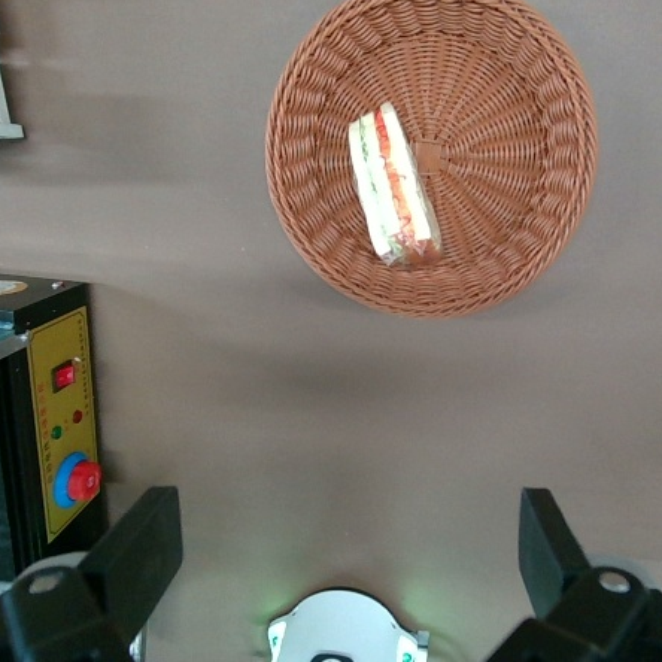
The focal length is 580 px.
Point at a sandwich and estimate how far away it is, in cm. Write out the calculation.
Location: (394, 188)
Opposite edges: (359, 199), (420, 178)
Size in pixels = √((420 − 359)² + (199 − 178)²) = 65 px
Actual size ≈ 5.3 cm
Depth = focal length × actual size / size in pixels = 580 × 5.3 / 65 = 47.3 cm
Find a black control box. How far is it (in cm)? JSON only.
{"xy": [60, 422], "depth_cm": 59.0}
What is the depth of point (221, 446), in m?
0.67
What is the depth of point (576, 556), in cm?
11.6
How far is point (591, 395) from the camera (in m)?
0.62
